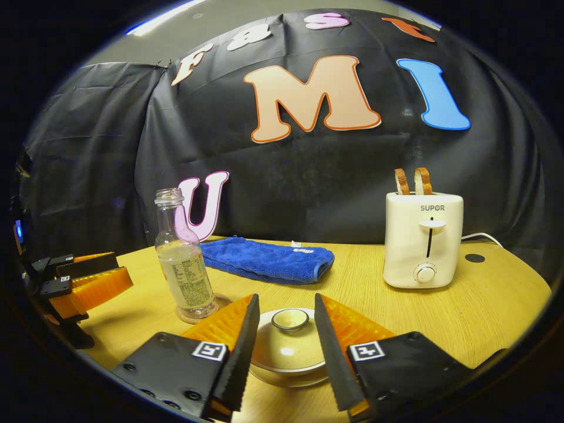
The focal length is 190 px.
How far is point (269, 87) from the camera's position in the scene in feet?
1.62

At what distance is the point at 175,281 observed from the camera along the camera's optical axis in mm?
204

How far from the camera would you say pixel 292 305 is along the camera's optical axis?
0.27m

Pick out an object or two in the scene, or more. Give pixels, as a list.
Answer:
- teacup lid (290, 343)

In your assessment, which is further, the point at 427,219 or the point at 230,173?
the point at 230,173

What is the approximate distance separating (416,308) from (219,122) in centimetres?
84.4

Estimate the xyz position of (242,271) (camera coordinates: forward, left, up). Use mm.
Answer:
(382, 87, -147)

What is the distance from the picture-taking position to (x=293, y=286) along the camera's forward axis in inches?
13.07

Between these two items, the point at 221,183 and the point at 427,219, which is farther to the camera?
the point at 221,183

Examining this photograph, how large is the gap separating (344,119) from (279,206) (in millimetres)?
382

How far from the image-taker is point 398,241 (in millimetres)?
272

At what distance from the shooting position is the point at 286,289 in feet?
1.05

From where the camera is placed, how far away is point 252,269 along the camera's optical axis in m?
0.36

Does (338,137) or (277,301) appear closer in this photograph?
(277,301)

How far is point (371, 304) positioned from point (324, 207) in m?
0.38

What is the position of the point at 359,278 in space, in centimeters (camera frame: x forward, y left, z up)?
(34.1, -16.0, -15.7)

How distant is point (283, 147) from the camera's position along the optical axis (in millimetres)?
557

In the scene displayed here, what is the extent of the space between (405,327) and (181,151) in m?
1.01
